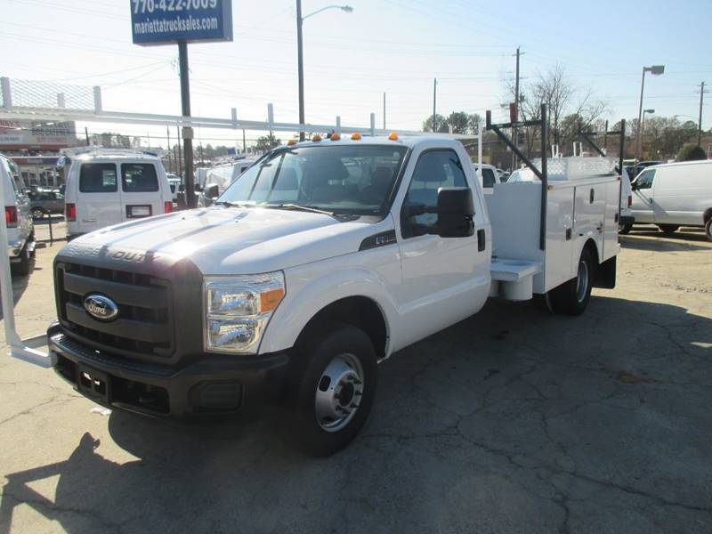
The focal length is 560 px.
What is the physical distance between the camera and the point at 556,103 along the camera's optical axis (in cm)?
3303

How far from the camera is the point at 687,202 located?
570 inches

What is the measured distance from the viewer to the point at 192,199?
1111cm

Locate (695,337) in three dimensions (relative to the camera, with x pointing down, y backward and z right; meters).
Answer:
(0.76, -6.00, 3.67)

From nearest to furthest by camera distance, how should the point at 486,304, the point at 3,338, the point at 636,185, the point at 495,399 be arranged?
the point at 495,399
the point at 3,338
the point at 486,304
the point at 636,185

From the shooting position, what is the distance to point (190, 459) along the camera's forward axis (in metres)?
3.60

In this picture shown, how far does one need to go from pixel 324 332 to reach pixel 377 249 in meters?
0.69

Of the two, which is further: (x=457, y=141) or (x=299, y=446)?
(x=457, y=141)

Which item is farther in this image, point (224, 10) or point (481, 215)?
point (224, 10)

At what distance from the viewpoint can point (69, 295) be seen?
355 centimetres

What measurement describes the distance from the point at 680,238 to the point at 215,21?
14.3 meters

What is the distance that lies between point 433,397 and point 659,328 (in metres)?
3.39

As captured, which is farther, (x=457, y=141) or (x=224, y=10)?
(x=224, y=10)

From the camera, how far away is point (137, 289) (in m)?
2.99

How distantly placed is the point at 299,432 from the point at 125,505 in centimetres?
104

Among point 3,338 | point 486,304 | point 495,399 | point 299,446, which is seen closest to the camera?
point 299,446

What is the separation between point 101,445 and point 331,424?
161cm

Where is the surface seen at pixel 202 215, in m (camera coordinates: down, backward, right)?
(-0.38, -4.16, -1.15)

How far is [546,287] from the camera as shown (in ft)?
18.5

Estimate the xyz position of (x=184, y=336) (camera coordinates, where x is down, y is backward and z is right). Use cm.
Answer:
(36, -290, -89)

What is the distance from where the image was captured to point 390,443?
3.75 meters

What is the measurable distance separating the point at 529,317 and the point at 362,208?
378 cm

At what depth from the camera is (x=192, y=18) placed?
16.3 m
